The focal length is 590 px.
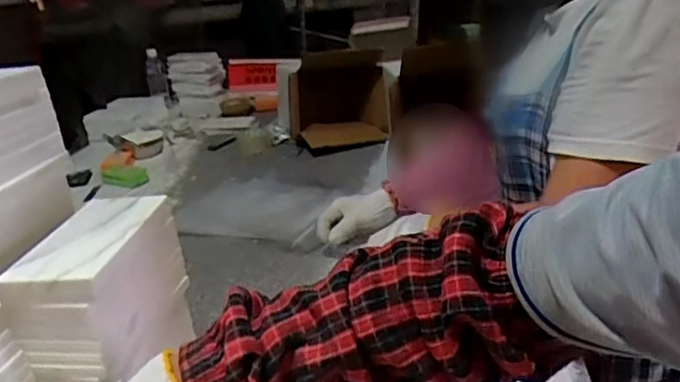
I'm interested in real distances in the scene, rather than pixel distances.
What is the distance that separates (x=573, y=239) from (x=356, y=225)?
72.3cm

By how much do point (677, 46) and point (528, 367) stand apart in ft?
1.300

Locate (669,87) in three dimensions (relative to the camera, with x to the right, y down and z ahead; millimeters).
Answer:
(315, -99, 565)

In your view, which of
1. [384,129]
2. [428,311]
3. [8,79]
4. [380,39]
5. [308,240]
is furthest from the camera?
[380,39]

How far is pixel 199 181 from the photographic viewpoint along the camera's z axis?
141.5 centimetres

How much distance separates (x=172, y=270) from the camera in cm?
55.5

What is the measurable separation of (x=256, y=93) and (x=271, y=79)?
0.083 meters

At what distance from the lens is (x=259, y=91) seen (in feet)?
7.771

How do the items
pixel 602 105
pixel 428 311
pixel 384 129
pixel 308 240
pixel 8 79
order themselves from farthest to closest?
pixel 384 129 > pixel 308 240 > pixel 602 105 > pixel 8 79 > pixel 428 311

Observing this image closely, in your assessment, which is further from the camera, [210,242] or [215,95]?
[215,95]

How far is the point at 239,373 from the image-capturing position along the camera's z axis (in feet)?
1.190

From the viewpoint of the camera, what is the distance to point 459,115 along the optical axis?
51.93 inches

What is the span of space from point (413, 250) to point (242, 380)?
0.132 meters

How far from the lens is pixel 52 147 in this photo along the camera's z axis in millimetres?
564

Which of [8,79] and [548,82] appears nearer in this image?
[8,79]

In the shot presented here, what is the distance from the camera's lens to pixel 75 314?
424mm

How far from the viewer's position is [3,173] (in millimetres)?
529

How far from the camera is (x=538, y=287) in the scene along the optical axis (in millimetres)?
298

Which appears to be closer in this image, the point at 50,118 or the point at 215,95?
the point at 50,118

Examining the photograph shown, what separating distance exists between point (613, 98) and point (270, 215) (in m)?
0.753

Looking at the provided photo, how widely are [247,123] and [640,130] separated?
147.0cm

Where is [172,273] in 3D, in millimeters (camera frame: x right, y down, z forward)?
(-157, 78, 554)

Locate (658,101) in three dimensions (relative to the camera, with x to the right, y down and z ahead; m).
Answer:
(0.310, -0.087, 0.574)
